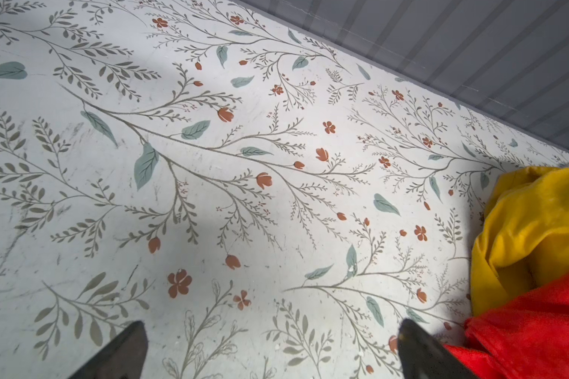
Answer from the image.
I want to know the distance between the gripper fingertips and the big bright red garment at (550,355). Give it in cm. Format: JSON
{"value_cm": 23.4}

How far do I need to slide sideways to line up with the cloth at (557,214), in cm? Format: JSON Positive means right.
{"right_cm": 25.3}

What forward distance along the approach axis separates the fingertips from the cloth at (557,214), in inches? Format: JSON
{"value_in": 4.9}

